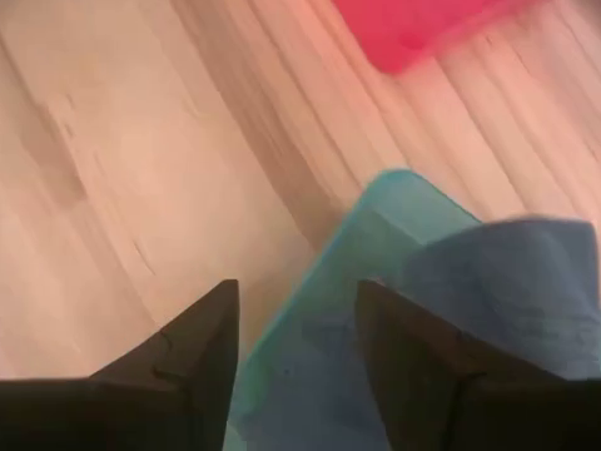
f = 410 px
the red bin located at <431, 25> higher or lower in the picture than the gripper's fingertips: higher
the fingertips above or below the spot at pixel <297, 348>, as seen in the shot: above
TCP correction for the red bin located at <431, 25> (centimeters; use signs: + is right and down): (11, -9)
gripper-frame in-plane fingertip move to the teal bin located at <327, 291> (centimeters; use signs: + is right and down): (2, 5)
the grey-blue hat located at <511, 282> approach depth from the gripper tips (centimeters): 5
